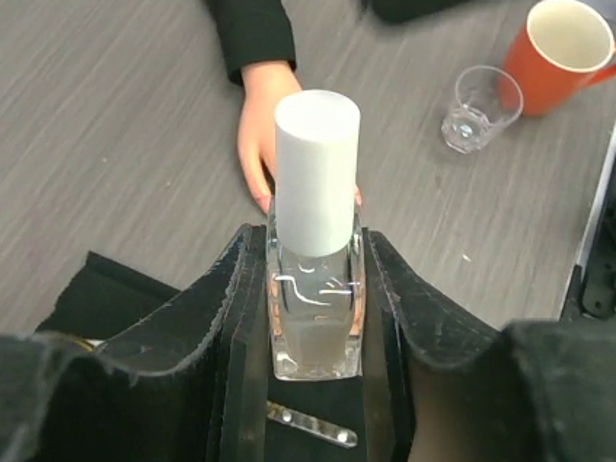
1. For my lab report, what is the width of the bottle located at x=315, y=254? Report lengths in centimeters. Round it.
I'd say 2 centimeters.
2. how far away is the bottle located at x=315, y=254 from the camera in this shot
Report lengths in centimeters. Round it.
About 11 centimeters from the camera.
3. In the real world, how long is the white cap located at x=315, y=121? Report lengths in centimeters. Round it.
It's 3 centimeters long.
